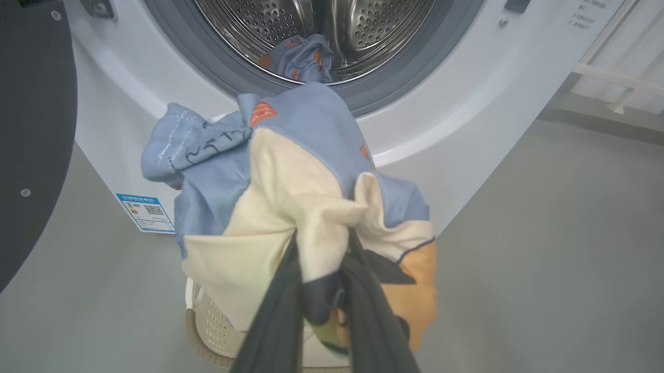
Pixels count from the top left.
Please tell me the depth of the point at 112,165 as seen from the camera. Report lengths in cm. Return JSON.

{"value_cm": 34.3}

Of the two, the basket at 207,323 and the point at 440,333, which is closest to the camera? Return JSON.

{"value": "basket at 207,323"}

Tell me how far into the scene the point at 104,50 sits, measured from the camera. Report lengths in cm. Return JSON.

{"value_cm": 23.5}

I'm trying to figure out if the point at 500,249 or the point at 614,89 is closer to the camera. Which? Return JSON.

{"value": "point at 500,249"}

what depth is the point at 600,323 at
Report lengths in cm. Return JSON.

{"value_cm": 47.9}

